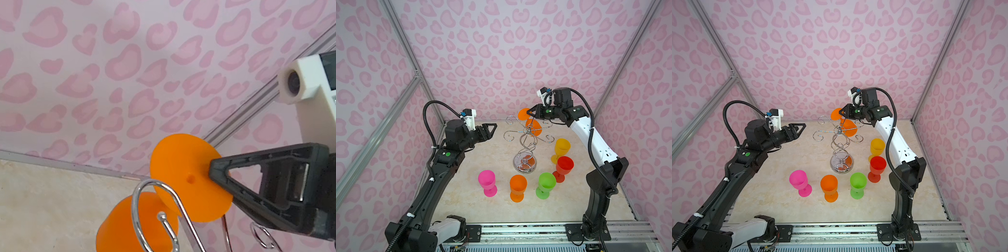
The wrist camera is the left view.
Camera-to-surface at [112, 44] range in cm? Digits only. 56.4
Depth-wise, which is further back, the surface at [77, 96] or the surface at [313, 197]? surface at [77, 96]
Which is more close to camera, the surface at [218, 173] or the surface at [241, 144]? surface at [218, 173]
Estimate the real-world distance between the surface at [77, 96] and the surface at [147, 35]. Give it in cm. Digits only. 16.0
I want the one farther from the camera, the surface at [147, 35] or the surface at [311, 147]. surface at [147, 35]
